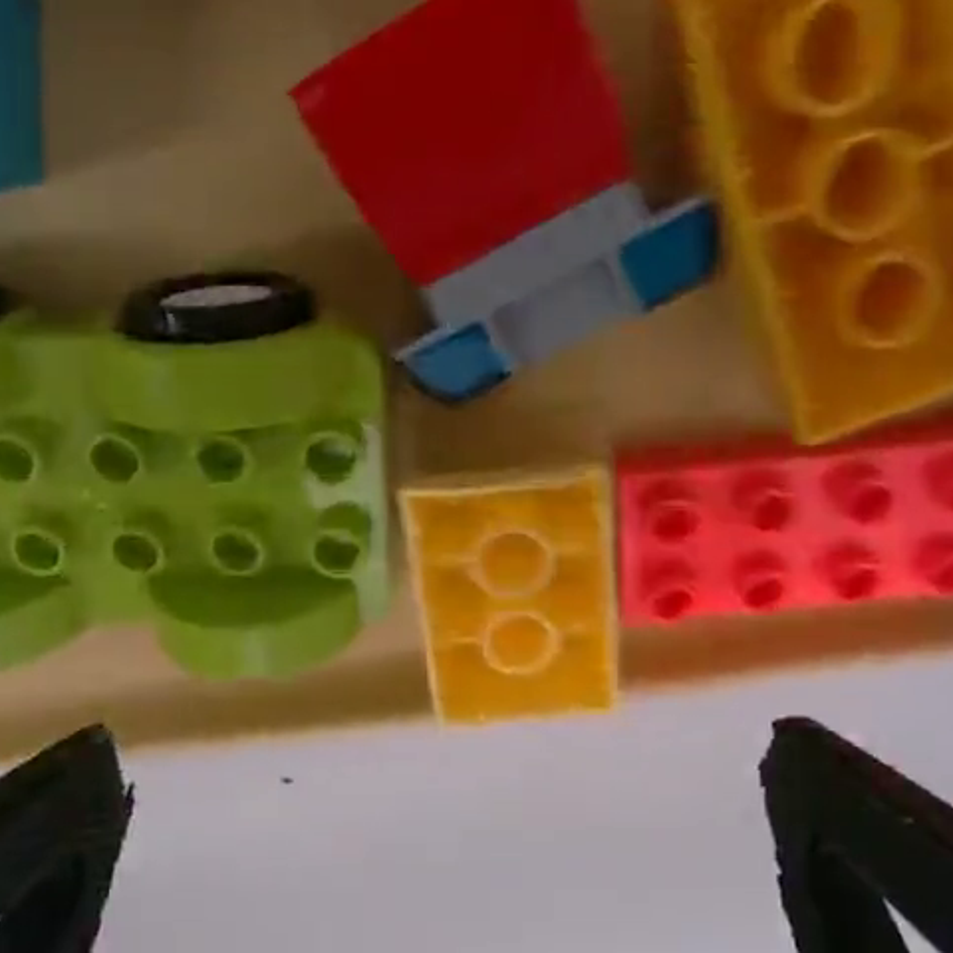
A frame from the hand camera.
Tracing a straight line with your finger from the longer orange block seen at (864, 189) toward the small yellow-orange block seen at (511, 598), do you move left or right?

left

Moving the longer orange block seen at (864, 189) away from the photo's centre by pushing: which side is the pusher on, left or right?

left

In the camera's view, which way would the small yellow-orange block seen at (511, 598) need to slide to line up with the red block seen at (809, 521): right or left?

right

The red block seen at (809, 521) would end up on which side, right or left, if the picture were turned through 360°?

right

